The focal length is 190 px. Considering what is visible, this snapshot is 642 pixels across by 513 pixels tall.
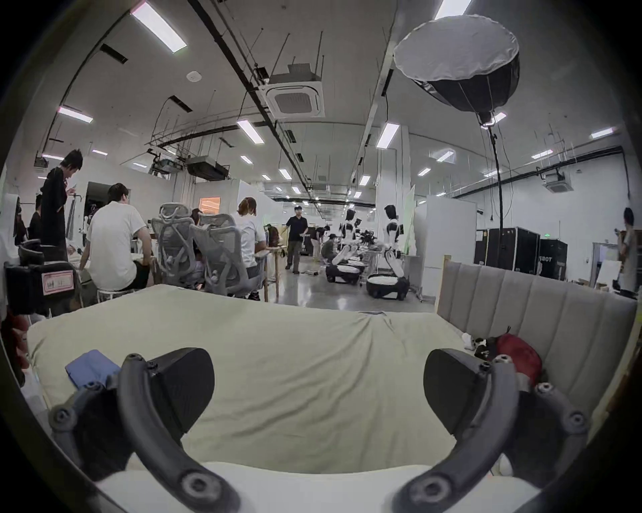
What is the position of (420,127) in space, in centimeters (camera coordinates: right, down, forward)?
(329.7, -429.7, 482.2)

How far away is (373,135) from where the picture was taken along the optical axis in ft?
18.739

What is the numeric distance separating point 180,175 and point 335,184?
21.900 feet

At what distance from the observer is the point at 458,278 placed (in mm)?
867

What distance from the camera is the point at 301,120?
5.458 metres

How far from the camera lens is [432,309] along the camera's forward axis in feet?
7.983

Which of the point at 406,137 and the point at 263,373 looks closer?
the point at 263,373

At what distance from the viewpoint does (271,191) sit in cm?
799.6

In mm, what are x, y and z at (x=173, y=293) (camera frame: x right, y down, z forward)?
(-972, 244, 998)

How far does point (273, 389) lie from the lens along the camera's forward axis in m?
0.425

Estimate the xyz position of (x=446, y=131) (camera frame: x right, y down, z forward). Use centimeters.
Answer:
(417.6, -418.6, 453.0)

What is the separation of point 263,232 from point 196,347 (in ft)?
4.864

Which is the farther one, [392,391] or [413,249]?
[413,249]

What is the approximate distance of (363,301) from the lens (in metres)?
2.823

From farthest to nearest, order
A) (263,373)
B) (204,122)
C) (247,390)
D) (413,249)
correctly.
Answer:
1. (204,122)
2. (413,249)
3. (263,373)
4. (247,390)

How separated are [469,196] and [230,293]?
30.438ft

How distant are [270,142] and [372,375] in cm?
742.7

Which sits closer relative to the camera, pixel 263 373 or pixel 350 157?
pixel 263 373

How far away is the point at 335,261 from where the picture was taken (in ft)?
13.119

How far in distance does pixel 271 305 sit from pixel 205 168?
22.597 ft

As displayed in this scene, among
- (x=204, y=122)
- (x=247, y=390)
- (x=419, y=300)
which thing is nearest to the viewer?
(x=247, y=390)

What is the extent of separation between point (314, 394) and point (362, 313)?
2.280 feet

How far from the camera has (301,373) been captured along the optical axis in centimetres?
51.4
